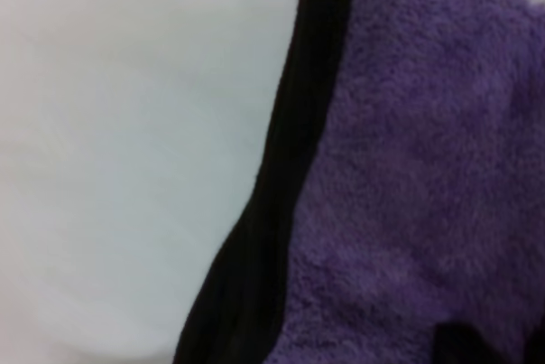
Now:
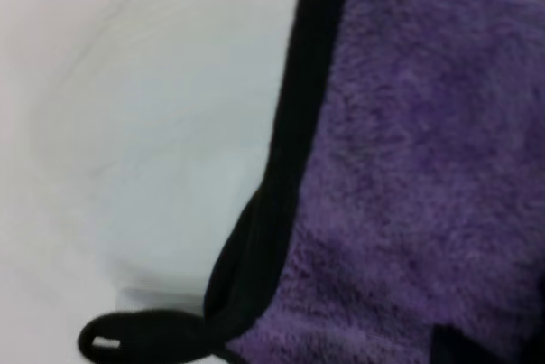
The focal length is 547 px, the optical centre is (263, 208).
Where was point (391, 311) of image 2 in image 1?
moved
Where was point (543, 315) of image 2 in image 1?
moved
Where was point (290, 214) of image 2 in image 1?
moved
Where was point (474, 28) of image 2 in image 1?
moved
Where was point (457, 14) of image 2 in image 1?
moved
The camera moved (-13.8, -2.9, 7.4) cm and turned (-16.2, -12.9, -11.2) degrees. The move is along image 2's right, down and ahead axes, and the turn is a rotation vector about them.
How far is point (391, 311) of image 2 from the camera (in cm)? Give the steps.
Match in image 1: it moved, so can't triangulate
Depth: about 13.4 cm
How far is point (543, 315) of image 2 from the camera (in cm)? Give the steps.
Match in image 1: it moved, so can't triangulate
Depth: about 12.2 cm
